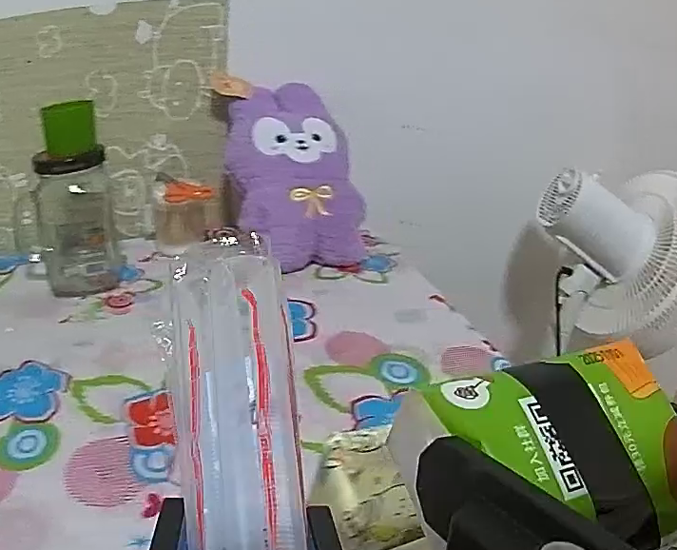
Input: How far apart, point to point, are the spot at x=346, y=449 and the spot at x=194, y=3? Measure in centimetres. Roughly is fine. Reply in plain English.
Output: A string stretched from the spot at x=346, y=449 to the spot at x=194, y=3 would measure 55 centimetres.
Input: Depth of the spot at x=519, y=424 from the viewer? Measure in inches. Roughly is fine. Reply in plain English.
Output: Looking through the camera, the spot at x=519, y=424 is about 4 inches away.
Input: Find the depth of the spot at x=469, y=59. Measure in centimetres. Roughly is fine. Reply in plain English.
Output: The z-distance from the camera to the spot at x=469, y=59 is 75 centimetres.
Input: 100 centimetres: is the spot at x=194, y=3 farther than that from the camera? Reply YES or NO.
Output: NO
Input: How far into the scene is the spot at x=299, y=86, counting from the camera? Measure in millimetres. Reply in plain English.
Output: The range from the camera to the spot at x=299, y=86 is 660 millimetres.
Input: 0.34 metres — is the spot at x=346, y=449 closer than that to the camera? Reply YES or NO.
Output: YES
